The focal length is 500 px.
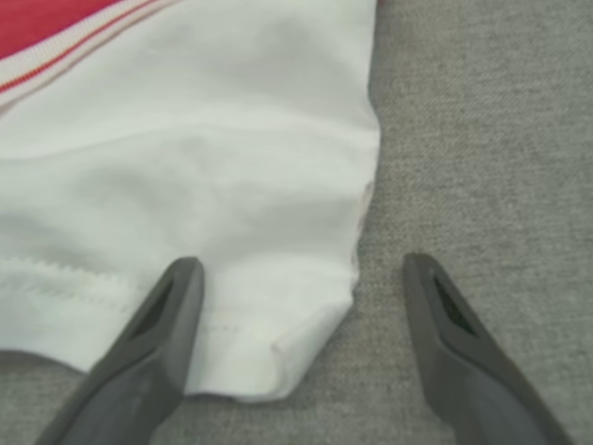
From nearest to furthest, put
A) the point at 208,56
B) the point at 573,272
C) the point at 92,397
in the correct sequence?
the point at 92,397
the point at 573,272
the point at 208,56

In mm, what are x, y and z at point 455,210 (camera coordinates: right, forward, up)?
(33, 107, 2)

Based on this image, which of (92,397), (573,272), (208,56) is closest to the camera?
(92,397)

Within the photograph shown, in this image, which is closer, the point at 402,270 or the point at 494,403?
the point at 494,403

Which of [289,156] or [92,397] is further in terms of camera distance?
[289,156]

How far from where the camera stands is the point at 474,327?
8.4 cm

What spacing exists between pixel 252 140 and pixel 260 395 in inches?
2.12

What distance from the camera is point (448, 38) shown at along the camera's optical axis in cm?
13.3

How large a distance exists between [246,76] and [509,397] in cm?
8.8

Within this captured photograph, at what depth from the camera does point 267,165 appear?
0.11 metres

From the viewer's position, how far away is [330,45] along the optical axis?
12.0cm

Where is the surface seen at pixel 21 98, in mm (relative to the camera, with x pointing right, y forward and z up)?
(-70, 127, 32)

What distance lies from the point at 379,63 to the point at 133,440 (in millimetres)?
105

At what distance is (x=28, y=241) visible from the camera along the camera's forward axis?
10.3 centimetres

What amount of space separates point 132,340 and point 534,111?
0.10 meters

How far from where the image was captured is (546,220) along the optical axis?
10.3 centimetres

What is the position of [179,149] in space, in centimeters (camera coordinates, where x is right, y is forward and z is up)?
(-2.5, 11.0, 1.6)

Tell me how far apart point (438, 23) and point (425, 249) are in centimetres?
6.8

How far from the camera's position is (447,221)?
106 mm

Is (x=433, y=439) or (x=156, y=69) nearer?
(x=433, y=439)

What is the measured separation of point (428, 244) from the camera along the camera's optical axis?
4.11 inches

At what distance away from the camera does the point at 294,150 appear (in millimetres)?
111

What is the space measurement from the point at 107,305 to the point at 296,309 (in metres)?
0.04
